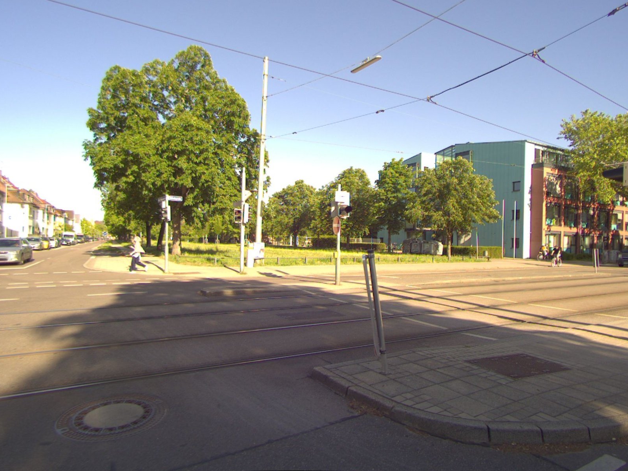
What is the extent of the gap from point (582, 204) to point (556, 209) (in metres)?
5.58

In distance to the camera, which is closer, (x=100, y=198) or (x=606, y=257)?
(x=100, y=198)

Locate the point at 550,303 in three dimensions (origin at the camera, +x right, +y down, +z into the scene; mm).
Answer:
(5954, 1661, 10041)

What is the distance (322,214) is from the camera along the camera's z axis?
5074 centimetres

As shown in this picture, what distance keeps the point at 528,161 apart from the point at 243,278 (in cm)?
4335

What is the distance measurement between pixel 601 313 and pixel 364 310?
5.46 m

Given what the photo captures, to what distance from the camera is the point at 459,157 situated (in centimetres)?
3598

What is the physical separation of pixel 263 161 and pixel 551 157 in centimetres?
4161

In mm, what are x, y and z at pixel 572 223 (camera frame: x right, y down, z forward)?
(31882, -1403, 49412)

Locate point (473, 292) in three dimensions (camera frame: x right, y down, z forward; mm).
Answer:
(4845, 1655, 11999)

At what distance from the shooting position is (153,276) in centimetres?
1523

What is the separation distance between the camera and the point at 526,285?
46.8 feet

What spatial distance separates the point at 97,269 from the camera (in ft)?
57.0

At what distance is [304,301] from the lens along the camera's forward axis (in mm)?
9104

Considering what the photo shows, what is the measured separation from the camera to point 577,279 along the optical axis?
1695 cm

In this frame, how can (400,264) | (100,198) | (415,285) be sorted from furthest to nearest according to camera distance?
1. (100,198)
2. (400,264)
3. (415,285)

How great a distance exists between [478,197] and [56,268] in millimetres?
33000

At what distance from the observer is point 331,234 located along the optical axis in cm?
6715

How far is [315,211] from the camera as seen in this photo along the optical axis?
50.5 metres

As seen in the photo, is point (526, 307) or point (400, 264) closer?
point (526, 307)

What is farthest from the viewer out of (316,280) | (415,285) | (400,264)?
(400,264)

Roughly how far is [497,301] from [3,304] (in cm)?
1138

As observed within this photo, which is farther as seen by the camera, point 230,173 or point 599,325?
point 230,173
